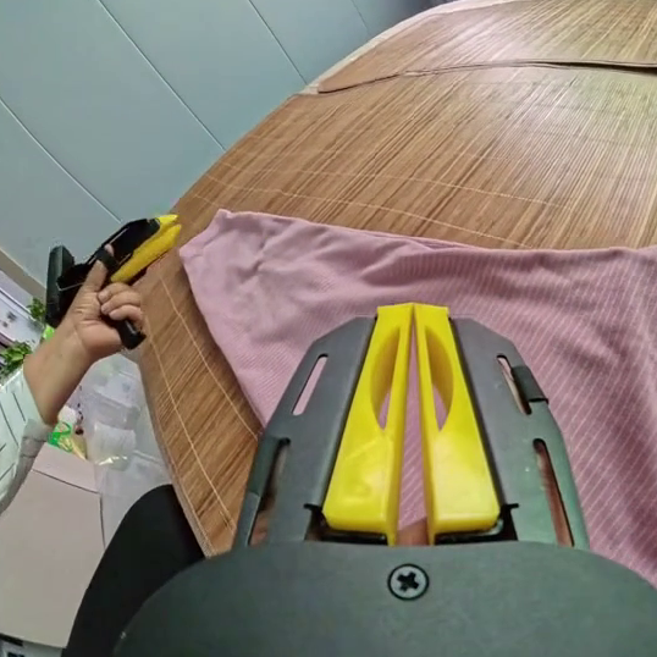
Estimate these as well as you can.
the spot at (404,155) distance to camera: 52 centimetres
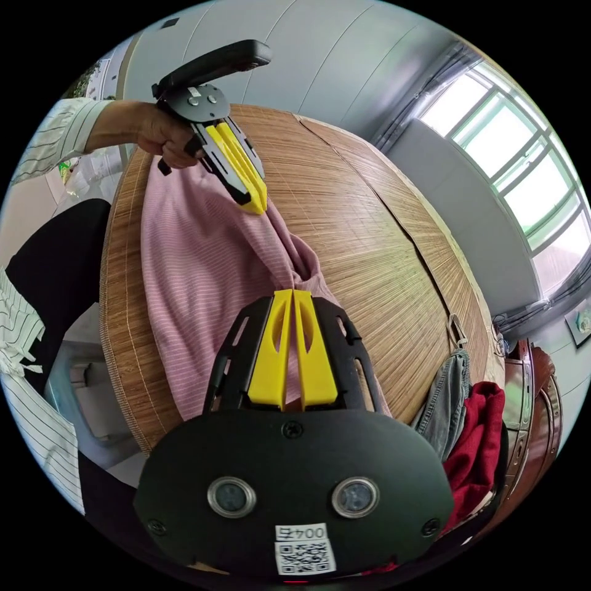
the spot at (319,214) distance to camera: 45 centimetres
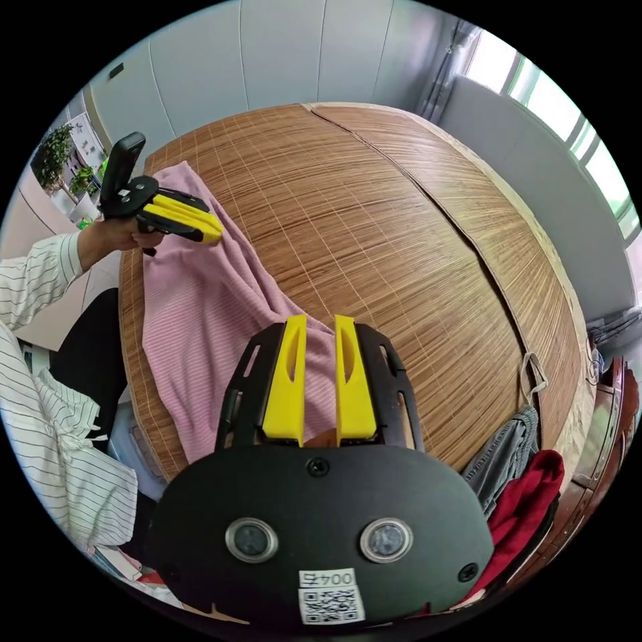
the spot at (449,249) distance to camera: 42 centimetres
